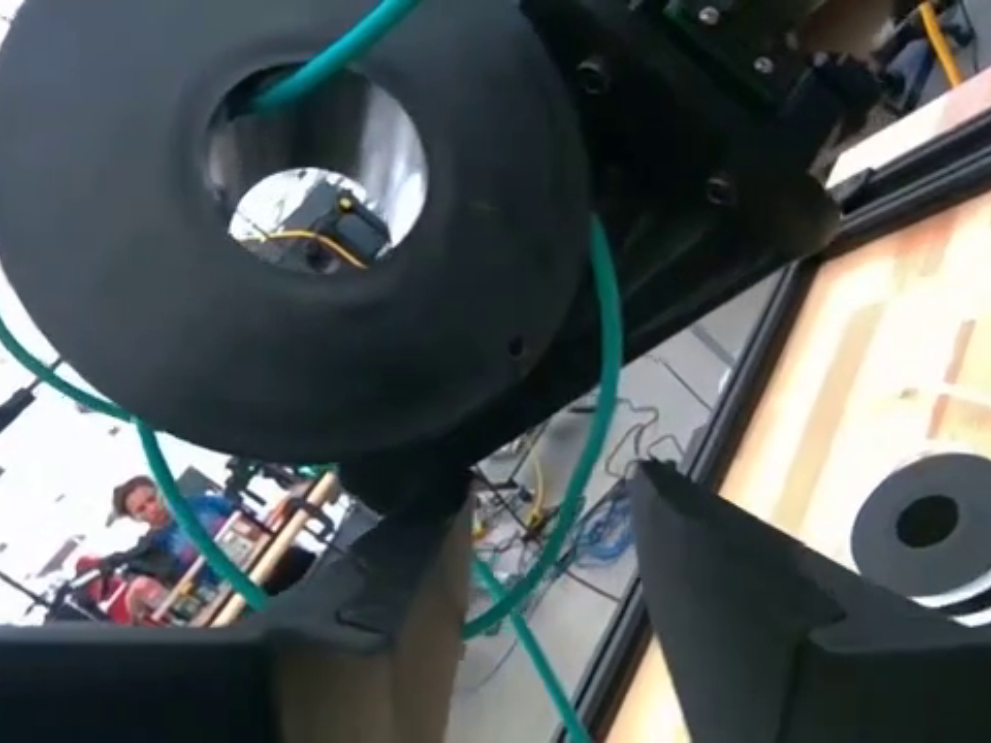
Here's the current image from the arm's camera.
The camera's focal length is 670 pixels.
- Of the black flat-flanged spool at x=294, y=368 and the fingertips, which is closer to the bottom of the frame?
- the fingertips
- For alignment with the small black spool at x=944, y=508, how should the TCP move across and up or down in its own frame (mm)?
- right by 172 mm / down by 87 mm
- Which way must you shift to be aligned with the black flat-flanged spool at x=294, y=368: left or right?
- left
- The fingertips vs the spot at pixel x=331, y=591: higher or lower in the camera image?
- higher
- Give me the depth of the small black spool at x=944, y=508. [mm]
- 271 mm
